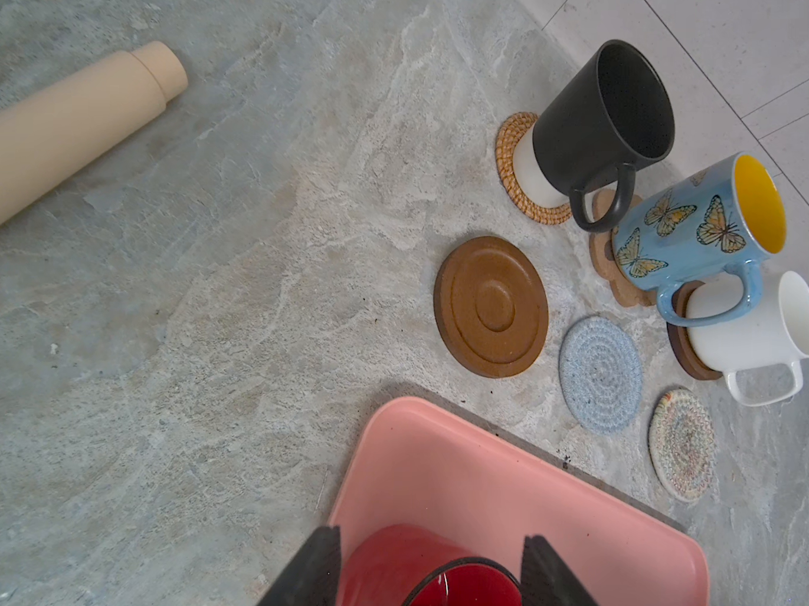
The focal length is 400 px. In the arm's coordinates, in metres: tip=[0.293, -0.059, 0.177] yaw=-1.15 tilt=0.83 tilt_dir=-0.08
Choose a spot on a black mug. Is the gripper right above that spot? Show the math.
Black mug: pixel (600, 133)
Spot straight below the gripper: (291, 472)
Offset right in the picture ≈ 0.174 m
Offset up in the picture ≈ 0.213 m
Picture right, in the arm's axes = (cos(yaw), sin(yaw)) = (cos(-1.15), sin(-1.15)) = (0.408, -0.913)
Picture up, in the arm's axes = (-sin(yaw), cos(yaw)) = (0.913, 0.408)
Move = offset right * picture right + offset up * picture up = 0.174 * (0.408, -0.913) + 0.213 * (0.913, 0.408) = (0.265, -0.072) m
New position = tip + move = (0.293, -0.059) + (0.265, -0.072) = (0.558, -0.131) m
Distance to move = sqrt(0.265^2 + (-0.072)^2) = 0.275 m
Lined up (within 0.02 m)? 0.275 >= 0.02, so no
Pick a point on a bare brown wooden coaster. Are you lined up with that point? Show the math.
Bare brown wooden coaster: pixel (491, 300)
Spot straight below the gripper: (291, 472)
Offset right in the picture ≈ 0.146 m
Offset up in the picture ≈ 0.119 m
Picture right, in the arm's axes = (cos(yaw), sin(yaw)) = (cos(-1.15), sin(-1.15)) = (0.408, -0.913)
Picture up, in the arm's axes = (-sin(yaw), cos(yaw)) = (0.913, 0.408)
Move = offset right * picture right + offset up * picture up = 0.146 * (0.408, -0.913) + 0.119 * (0.913, 0.408) = (0.168, -0.085) m
New position = tip + move = (0.293, -0.059) + (0.168, -0.085) = (0.461, -0.144) m
Distance to move = sqrt(0.168^2 + (-0.085)^2) = 0.188 m
Lined up (within 0.02 m)? 0.188 >= 0.02, so no
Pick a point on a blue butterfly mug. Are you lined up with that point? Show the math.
Blue butterfly mug: pixel (711, 227)
Spot straight below the gripper: (291, 472)
Offset right in the picture ≈ 0.299 m
Offset up in the picture ≈ 0.173 m
Picture right, in the arm's axes = (cos(yaw), sin(yaw)) = (cos(-1.15), sin(-1.15)) = (0.408, -0.913)
Picture up, in the arm's axes = (-sin(yaw), cos(yaw)) = (0.913, 0.408)
Move = offset right * picture right + offset up * picture up = 0.299 * (0.408, -0.913) + 0.173 * (0.913, 0.408) = (0.280, -0.202) m
New position = tip + move = (0.293, -0.059) + (0.280, -0.202) = (0.573, -0.261) m
Distance to move = sqrt(0.280^2 + (-0.202)^2) = 0.345 m
Lined up (within 0.02 m)? 0.345 >= 0.02, so no
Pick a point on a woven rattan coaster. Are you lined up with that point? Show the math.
Woven rattan coaster: pixel (514, 126)
Spot straight below the gripper: (291, 472)
Offset right in the picture ≈ 0.179 m
Offset up in the picture ≈ 0.285 m
Picture right, in the arm's axes = (cos(yaw), sin(yaw)) = (cos(-1.15), sin(-1.15)) = (0.408, -0.913)
Picture up, in the arm's axes = (-sin(yaw), cos(yaw)) = (0.913, 0.408)
Move = offset right * picture right + offset up * picture up = 0.179 * (0.408, -0.913) + 0.285 * (0.913, 0.408) = (0.333, -0.047) m
New position = tip + move = (0.293, -0.059) + (0.333, -0.047) = (0.626, -0.106) m
Distance to move = sqrt(0.333^2 + (-0.047)^2) = 0.336 m
Lined up (within 0.02 m)? 0.336 >= 0.02, so no
